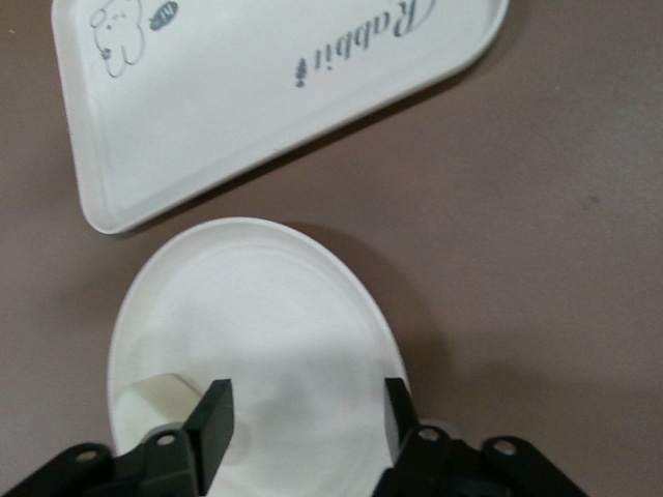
Input: To aim the TCP right at the plate at pixel [242, 300], is that up or down in the image?
Output: I'd say up.
Input: Would the hand remain short of the plate at pixel [242, 300] following a 4 centimeters forward move along its axis?
Output: yes
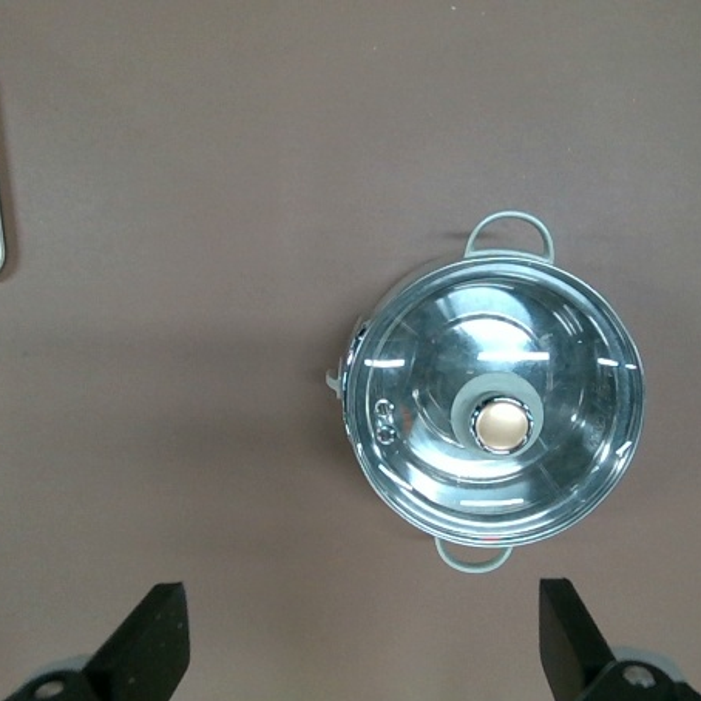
Input: To aim the TCP right at the pot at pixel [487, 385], is that up or down in the image?
Output: I'd say up.
Input: Would the hand remain short of the pot following a 60 centimeters forward move along its axis?
Output: no
